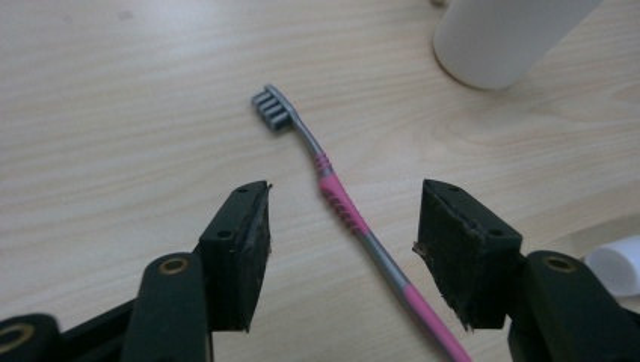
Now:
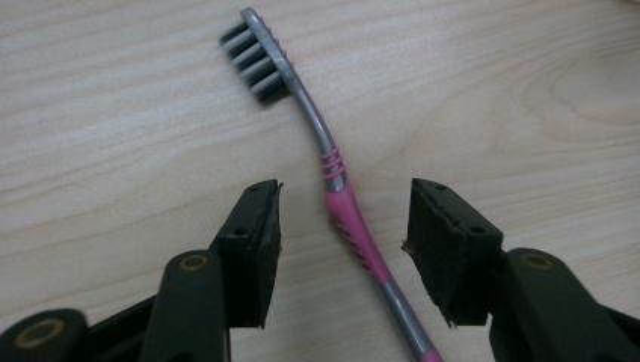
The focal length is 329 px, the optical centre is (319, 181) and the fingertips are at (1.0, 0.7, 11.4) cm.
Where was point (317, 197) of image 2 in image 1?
[312, 188]
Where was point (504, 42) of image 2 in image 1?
[415, 105]
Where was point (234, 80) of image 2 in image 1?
[258, 123]
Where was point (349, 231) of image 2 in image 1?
[337, 202]
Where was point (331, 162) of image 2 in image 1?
[321, 160]
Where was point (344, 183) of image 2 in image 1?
[331, 172]
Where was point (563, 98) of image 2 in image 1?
[456, 133]
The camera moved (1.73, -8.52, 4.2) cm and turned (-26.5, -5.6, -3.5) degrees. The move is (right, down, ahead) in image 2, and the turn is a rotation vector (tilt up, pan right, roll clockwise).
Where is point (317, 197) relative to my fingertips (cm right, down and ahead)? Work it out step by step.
Same point in image 1: (312, 188)
Lens distortion: small
Without the rotation = (312, 188) rotated by (26.5, 5.6, 3.5) degrees = (350, 26)
Disparity in y = 26 - 197 = -171 px
Pixels from centre = 26 - 181 = -155 px
Depth = (focal length × move down - pixels from centre × move ahead) / disparity = (329 × (-8.52) - (-155) × 4.2) / (-171) = (-2803.08 - (-651)) / (-171) = -2152.08 / (-171) = 12.6 cm
Right of the camera = (x - centre x) × depth / focal length = (317 - 319) × 12.6 / 329 = -0.1 cm
Down from the camera = (y - centre y) × depth / focal length = (197 - 181) × 12.6 / 329 = 0.6 cm
From the fingertips = (right, down, depth) - fingertips = (-0.1, 0.6, 12.6) - (1.0, 0.7, 11.4) = (-1.1, -0.1, 1.2) cm
If I closed now, would that point be between the fingertips? maybe
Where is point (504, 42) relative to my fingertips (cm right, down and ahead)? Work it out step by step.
Same point in image 1: (415, 105)
Lens distortion: small
Without the rotation = (415, 105) rotated by (26.5, 5.6, 3.5) degrees = (494, -88)
Disparity in y = -88 - 42 = -130 px
Pixels from centre = -88 - 181 = -269 px
Depth = (focal length × move down - pixels from centre × move ahead) / disparity = (329 × (-8.52) - (-269) × 4.2) / (-130) = (-2803.08 - (-1129.8)) / (-130) = -1673.28 / (-130) = 12.9 cm
Right of the camera = (x - centre x) × depth / focal length = (504 - 319) × 12.9 / 329 = 7.3 cm
Down from the camera = (y - centre y) × depth / focal length = (42 - 181) × 12.9 / 329 = -5.5 cm
From the fingertips = (right, down, depth) - fingertips = (7.3, -5.5, 12.9) - (1.0, 0.7, 11.4) = (6.3, -6.2, 1.5) cm
If I closed now, would that point be between the fingertips? no
